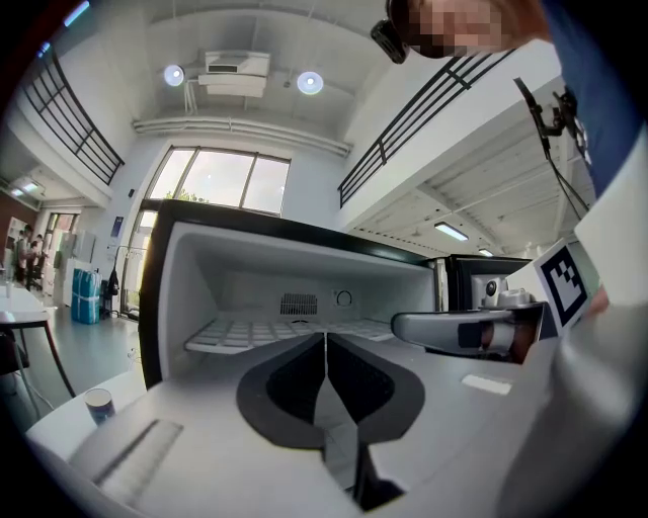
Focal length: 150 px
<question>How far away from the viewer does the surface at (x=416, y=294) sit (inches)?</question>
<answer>10</answer>
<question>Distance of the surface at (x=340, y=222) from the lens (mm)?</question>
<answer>3138</answer>
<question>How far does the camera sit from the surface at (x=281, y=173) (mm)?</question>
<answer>3448</answer>
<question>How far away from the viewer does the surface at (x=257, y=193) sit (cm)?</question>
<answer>320</answer>
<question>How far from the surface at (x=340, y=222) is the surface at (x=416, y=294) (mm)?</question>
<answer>2993</answer>
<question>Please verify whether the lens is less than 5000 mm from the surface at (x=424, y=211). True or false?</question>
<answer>True</answer>
